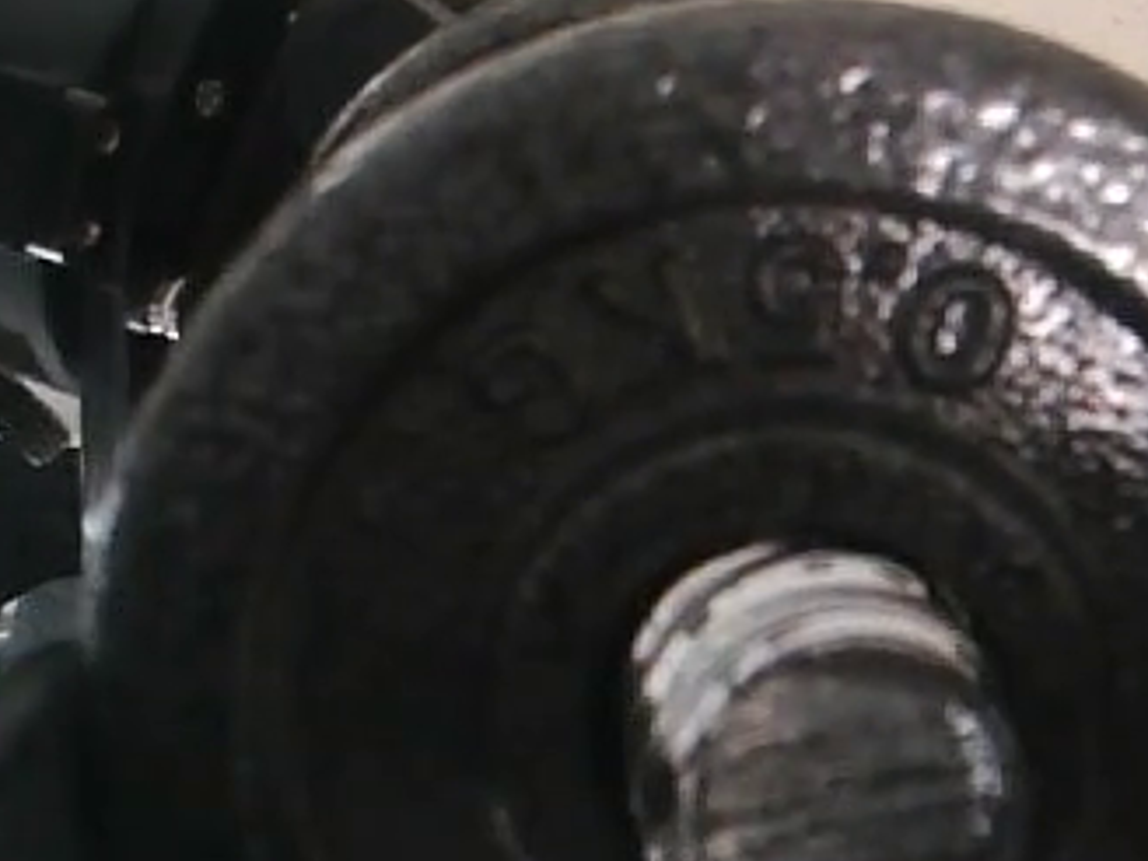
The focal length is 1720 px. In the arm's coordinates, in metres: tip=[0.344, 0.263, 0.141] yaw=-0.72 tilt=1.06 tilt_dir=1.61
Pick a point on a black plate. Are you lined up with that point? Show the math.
Black plate: pixel (1146, 393)
Spot straight below the gripper: (811, 770)
Gap right in the image ~ 0.032 m
Gap up in the image ~ 0.019 m
Image right, in the arm's axes = (cos(yaw), sin(yaw)) = (cos(-0.72), sin(-0.72)) = (0.752, -0.659)
Image up, in the arm's axes = (-sin(yaw), cos(yaw)) = (0.659, 0.752)
Move = gap right * image right + gap up * image up = 0.032 * (0.752, -0.659) + 0.019 * (0.659, 0.752) = (0.037, -0.007) m
Target = tip + move = (0.344, 0.263) + (0.037, -0.007) = (0.381, 0.256) m
Distance to move = sqrt(0.037**2 + (-0.007)**2) = 0.038 m
Lined up (within 0.02 m)? 0.038 >= 0.02, so no
